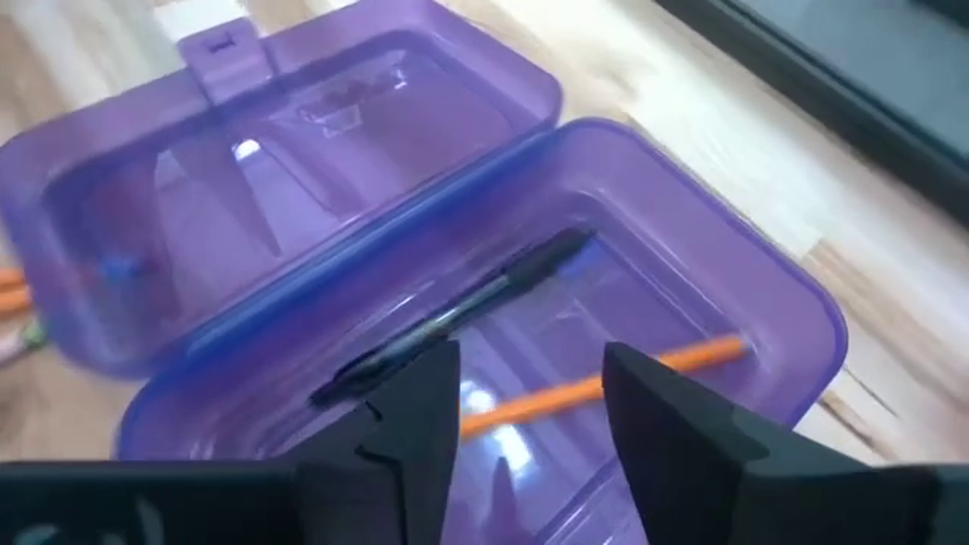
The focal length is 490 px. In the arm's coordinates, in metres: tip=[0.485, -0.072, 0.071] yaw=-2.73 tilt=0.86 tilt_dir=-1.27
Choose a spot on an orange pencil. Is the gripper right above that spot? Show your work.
Orange pencil: at (715, 350)
Going straight down, the gripper lands at: (489, 434)
Error right in the picture ≈ 0.092 m
Error up in the picture ≈ 0.033 m
Picture right, in the arm's axes = (cos(yaw), sin(yaw)) = (cos(-2.73), sin(-2.73)) = (-0.916, -0.400)
Picture up, in the arm's axes = (-sin(yaw), cos(yaw)) = (0.400, -0.916)
Move = error right * picture right + error up * picture up = 0.092 * (-0.916, -0.400) + 0.033 * (0.400, -0.916) = (-0.071, -0.067) m
Goal = tip + move = (0.485, -0.072) + (-0.071, -0.067) = (0.414, -0.139) m
Length of the move = sqrt((-0.071)^2 + (-0.067)^2) = 0.098 m
Lined up (within 0.02 m)? 0.098 >= 0.02, so no
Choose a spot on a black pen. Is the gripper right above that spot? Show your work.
Black pen: at (533, 265)
Going straight down, the gripper lands at: (489, 434)
Error right in the picture ≈ 0.018 m
Error up in the picture ≈ 0.069 m
Picture right, in the arm's axes = (cos(yaw), sin(yaw)) = (cos(-2.73), sin(-2.73)) = (-0.916, -0.400)
Picture up, in the arm's axes = (-sin(yaw), cos(yaw)) = (0.400, -0.916)
Move = error right * picture right + error up * picture up = 0.018 * (-0.916, -0.400) + 0.069 * (0.400, -0.916) = (0.011, -0.070) m
Goal = tip + move = (0.485, -0.072) + (0.011, -0.070) = (0.496, -0.142) m
Length of the move = sqrt(0.011^2 + (-0.070)^2) = 0.071 m
Lined up (within 0.02 m)? 0.071 >= 0.02, so no
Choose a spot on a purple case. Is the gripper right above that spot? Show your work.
Purple case: at (253, 211)
Going straight down, the gripper lands at: (489, 434)
Error right in the picture ≈ -0.105 m
Error up in the picture ≈ 0.093 m
Picture right, in the arm's axes = (cos(yaw), sin(yaw)) = (cos(-2.73), sin(-2.73)) = (-0.916, -0.400)
Picture up, in the arm's axes = (-sin(yaw), cos(yaw)) = (0.400, -0.916)
Move = error right * picture right + error up * picture up = -0.105 * (-0.916, -0.400) + 0.093 * (0.400, -0.916) = (0.133, -0.043) m
Goal = tip + move = (0.485, -0.072) + (0.133, -0.043) = (0.618, -0.115) m
Length of the move = sqrt(0.133^2 + (-0.043)^2) = 0.140 m
Lined up (within 0.02 m)? 0.140 >= 0.02, so no
